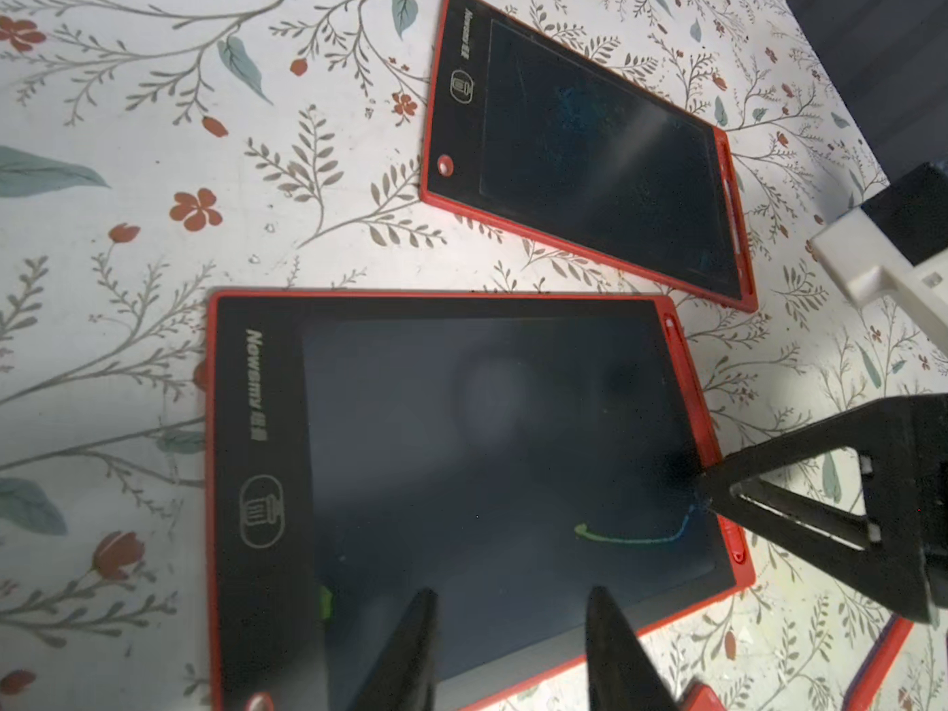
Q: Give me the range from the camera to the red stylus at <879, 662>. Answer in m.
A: 0.241 m
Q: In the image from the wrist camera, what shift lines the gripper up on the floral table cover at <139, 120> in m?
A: left: 0.136 m and up: 0.083 m
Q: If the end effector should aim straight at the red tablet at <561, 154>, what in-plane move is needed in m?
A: right: 0.030 m and up: 0.064 m
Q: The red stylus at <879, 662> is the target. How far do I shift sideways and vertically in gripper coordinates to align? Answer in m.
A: right: 0.195 m and down: 0.158 m
